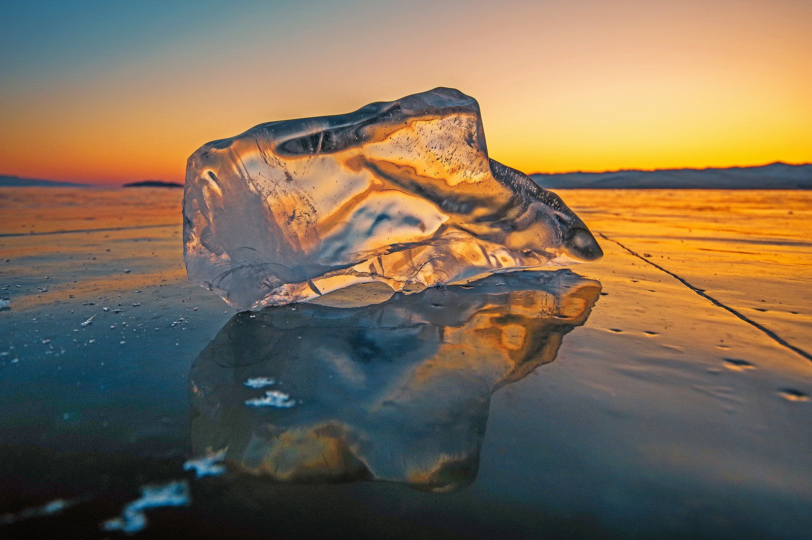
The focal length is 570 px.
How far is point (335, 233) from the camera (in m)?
0.617
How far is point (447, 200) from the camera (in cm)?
64.4
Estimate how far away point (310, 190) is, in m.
0.601
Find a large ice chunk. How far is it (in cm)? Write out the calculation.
Position in the image: (365, 205)
Edges: (183, 211), (557, 198)
Apparent span = √((557 - 183)² + (211 - 198)²) = 374 px
True span ≈ 40.0 cm
Distance = focal length × true span / apparent span = 570 × 40.0 / 374 = 61.0 cm
